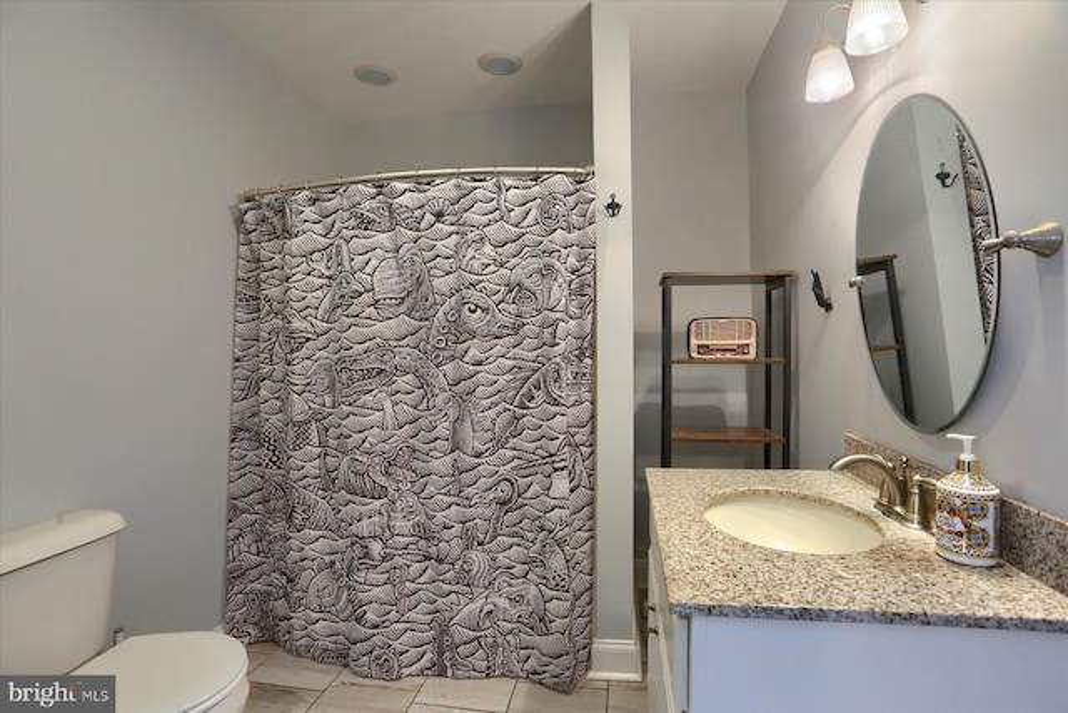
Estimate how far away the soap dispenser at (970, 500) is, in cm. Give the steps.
Edge pixels: (969, 434), (966, 565)
Real size ≈ 22.1 cm
Size in the image = √((969 - 966)² + (565 - 434)²) = 131 px
Focal length ≈ 460 px
Depth = focal length × real size / size in the image = 460 × 22.1 / 131 = 77.6 cm
